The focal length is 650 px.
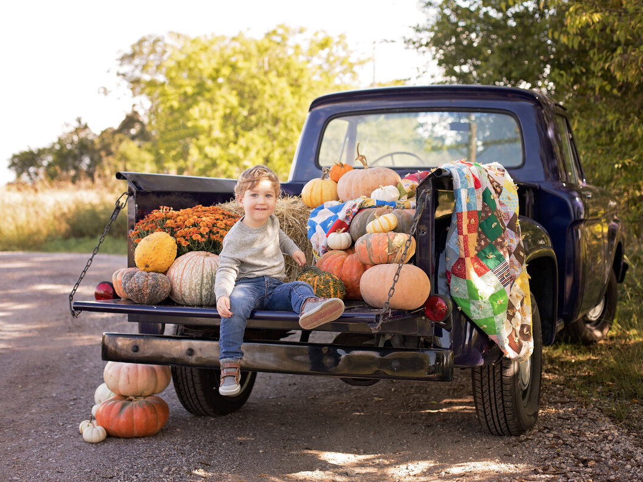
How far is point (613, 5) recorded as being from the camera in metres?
6.34

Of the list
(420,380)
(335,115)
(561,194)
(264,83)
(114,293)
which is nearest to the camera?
(420,380)

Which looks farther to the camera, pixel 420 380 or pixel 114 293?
pixel 114 293

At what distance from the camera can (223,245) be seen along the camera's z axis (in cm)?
345

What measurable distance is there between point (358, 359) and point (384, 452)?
3.03 feet

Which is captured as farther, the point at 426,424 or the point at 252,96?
the point at 252,96

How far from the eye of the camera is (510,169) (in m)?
4.76

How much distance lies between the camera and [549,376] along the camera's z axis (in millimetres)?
5170

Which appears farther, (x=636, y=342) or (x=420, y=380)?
(x=636, y=342)

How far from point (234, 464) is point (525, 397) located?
5.64 feet

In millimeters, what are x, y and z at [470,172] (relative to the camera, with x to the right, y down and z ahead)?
(717, -330, 3136)

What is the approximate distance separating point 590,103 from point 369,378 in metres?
6.09

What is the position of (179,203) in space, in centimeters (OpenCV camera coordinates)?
(-88, -23, 408)

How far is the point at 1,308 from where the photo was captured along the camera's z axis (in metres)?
8.51

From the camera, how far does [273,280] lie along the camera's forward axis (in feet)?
11.3

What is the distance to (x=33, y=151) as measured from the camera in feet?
132

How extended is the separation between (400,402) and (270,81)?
17516 millimetres

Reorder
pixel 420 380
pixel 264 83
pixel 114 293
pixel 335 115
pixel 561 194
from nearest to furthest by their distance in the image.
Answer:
pixel 420 380, pixel 114 293, pixel 561 194, pixel 335 115, pixel 264 83

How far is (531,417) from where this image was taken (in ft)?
12.6

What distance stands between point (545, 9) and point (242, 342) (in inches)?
313

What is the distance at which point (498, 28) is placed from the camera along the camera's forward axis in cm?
1002

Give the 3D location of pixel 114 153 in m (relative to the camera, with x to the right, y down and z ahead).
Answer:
(-12.35, -5.24, 39.36)

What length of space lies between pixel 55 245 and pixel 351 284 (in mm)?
13962
